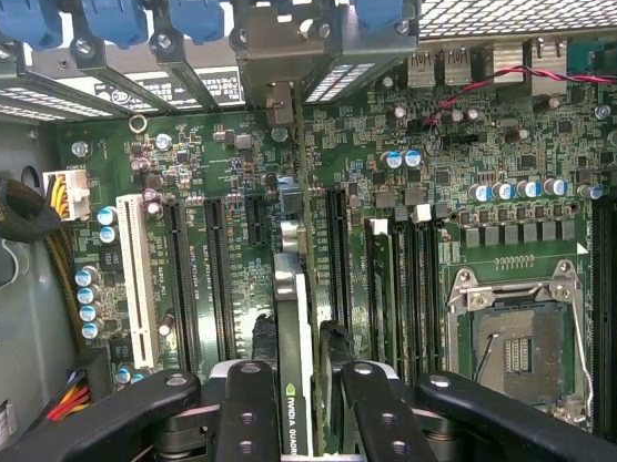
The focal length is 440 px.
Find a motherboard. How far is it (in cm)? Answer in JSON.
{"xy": [440, 237], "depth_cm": 23.0}
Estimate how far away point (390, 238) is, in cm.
20.2
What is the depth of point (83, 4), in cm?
9.6
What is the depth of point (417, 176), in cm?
22.7
